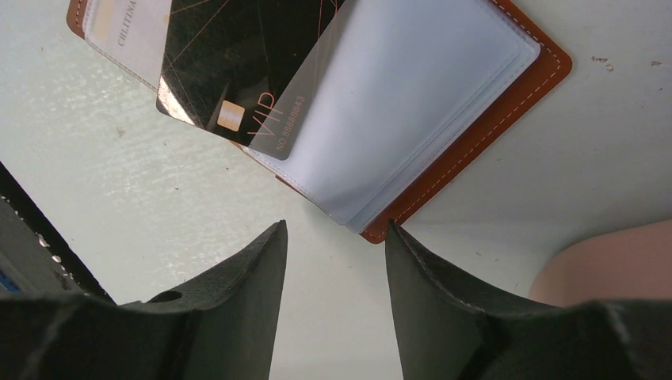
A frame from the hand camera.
Input: Left/right offset of the pale card @ 127,32 with respect to the end effector?
Output: It comes to 7.7 centimeters to the left.
Input: I'm aiming for the black VIP card @ 231,56: left or right from here?
Output: My answer: left.
Input: Does the TCP fall short of the pale card @ 127,32 after 2 centimeters along its heading? Write 1 for yes and 0 for no.
Output: 1
Input: Which direction, left or right, aligns the end effector with the pink tray @ 618,261?
Output: Right, as far as I can tell.
Input: Ignoring left-right and up-down, how far ahead of the fingers along the approach axis is the black VIP card @ 231,56?
Output: Roughly 3.2 centimeters ahead of the tips.
Input: Work out how far the pink tray @ 618,261 is from the camera's viewpoint.
Output: The pink tray @ 618,261 sits about 12.1 centimeters away.
